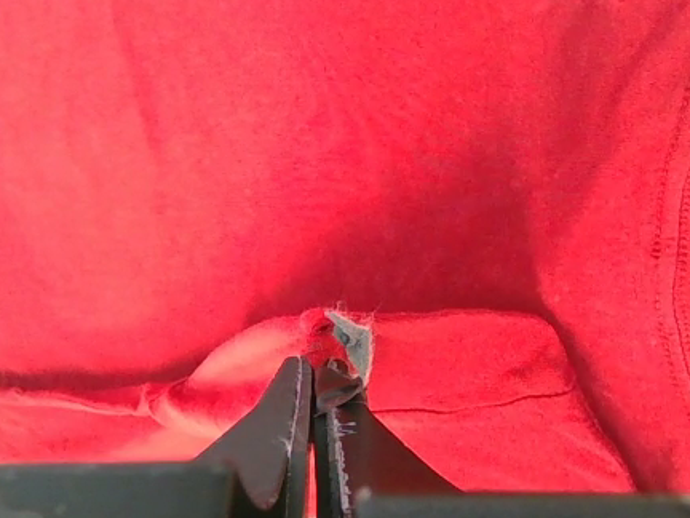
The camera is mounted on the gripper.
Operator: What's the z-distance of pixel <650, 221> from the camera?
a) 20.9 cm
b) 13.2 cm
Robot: a
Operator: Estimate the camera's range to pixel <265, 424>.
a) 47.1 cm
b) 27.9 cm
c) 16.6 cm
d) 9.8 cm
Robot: d
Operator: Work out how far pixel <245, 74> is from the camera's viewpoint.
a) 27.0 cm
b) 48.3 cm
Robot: a
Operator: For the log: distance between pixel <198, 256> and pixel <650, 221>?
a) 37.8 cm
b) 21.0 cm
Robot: b
